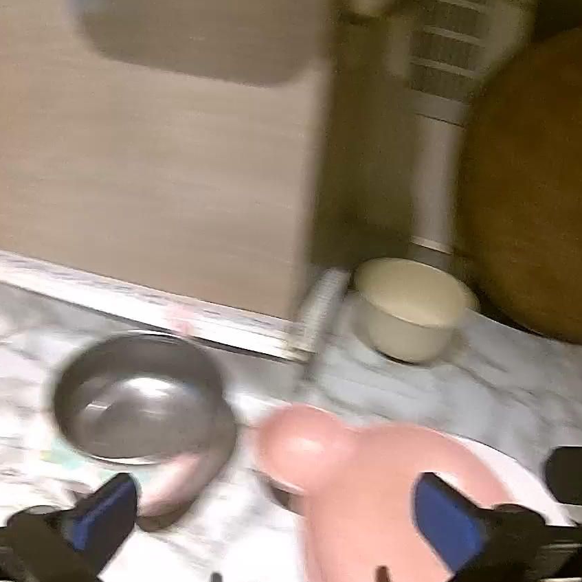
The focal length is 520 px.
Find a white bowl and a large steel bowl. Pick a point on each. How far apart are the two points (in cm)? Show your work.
White bowl: pixel (394, 317), depth ≈ 44.7 cm
Large steel bowl: pixel (142, 397), depth ≈ 37.2 cm
Gap in the image plane ≈ 21.3 cm
Depth gap = 44.7 − 37.2 = 7.5 cm
Total distance = √(gap in the image plane² + depth gap²) = √(21.3² + 7.5²) = 22.6 cm
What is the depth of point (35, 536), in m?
0.09
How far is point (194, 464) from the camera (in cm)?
30.7
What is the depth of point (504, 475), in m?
0.35
